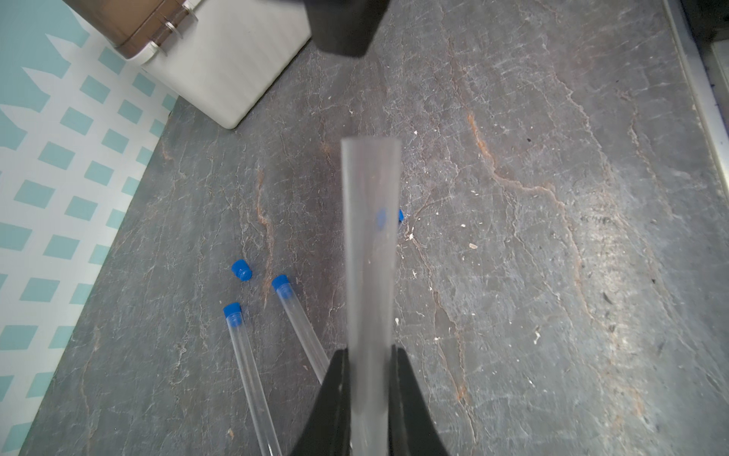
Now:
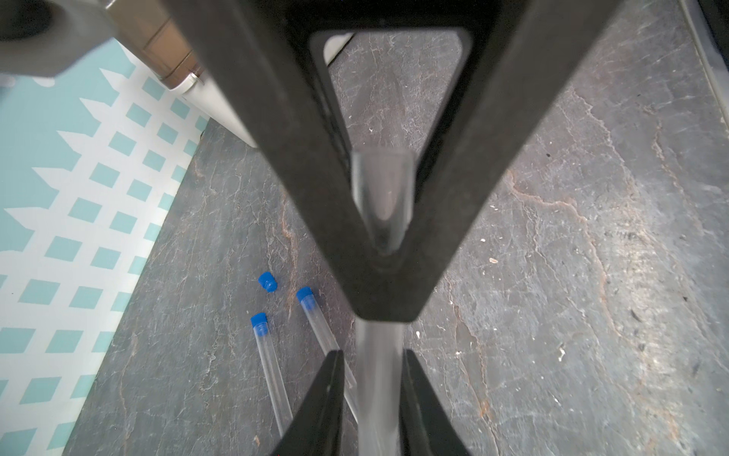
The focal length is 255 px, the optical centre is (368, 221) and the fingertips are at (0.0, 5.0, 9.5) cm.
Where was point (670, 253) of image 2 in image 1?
[641, 237]
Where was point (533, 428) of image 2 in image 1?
[508, 410]
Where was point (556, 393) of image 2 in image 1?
[531, 375]
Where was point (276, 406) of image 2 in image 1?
[251, 398]
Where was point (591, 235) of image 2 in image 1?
[568, 219]
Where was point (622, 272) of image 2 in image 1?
[596, 256]
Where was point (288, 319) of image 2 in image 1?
[264, 308]
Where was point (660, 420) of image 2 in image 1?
[626, 398]
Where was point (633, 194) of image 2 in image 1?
[609, 180]
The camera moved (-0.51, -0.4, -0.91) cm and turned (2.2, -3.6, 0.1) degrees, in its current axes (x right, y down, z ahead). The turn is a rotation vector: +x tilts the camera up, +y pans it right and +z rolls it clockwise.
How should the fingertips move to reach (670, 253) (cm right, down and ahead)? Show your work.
Same point in image 1: (641, 237)
Lens distortion: small
Corrected for the turn = (641, 237) rotated by (-2.2, 3.6, -0.1) degrees = (679, 248)
Parallax in x = 679 - 670 = 9 px, too small to triangulate
Depth by eye ≈ 17.7 cm
Right of the camera = (x - centre x) × depth / focal length = (670 - 368) × 17.7 / 255 = 21.0 cm
Down from the camera = (y - centre y) × depth / focal length = (253 - 221) × 17.7 / 255 = 2.2 cm
Offset = (right, down, depth) - fingertips = (21.0, 2.2, 17.7) - (0.0, 5.0, 9.5) = (21.0, -2.8, 8.2) cm
Between the fingers? no
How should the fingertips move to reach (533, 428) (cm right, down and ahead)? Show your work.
Same point in image 1: (508, 410)
Lens distortion: small
Corrected for the turn = (508, 410) rotated by (-2.2, 3.6, -0.1) degrees = (535, 433)
Parallax in y = 433 - 428 = 5 px, too small to triangulate
Depth by eye ≈ 17.3 cm
Right of the camera ≈ 11.2 cm
Down from the camera ≈ 13.2 cm
Offset = (right, down, depth) - fingertips = (11.2, 13.2, 17.3) - (0.0, 5.0, 9.5) = (11.2, 8.2, 7.8) cm
Between the fingers? no
